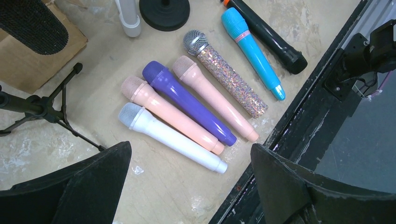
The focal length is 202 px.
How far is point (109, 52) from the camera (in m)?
0.411
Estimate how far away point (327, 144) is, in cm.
48.5
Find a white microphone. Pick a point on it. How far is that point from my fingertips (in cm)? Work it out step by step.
Where the fingertips would meet: at (190, 146), depth ~ 14.8 cm
White microphone: at (170, 137), depth ~ 38.0 cm
Forward = object depth - fingertip depth = 38.0 - 14.8 = 23.2 cm
Right of the fingertips ~ -4.9 cm
Down from the fingertips ~ 2.2 cm
Straight-line distance = sqrt(forward**2 + right**2 + down**2) = sqrt(23.2**2 + (-4.9)**2 + 2.2**2) = 23.8 cm
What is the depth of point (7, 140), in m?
0.355
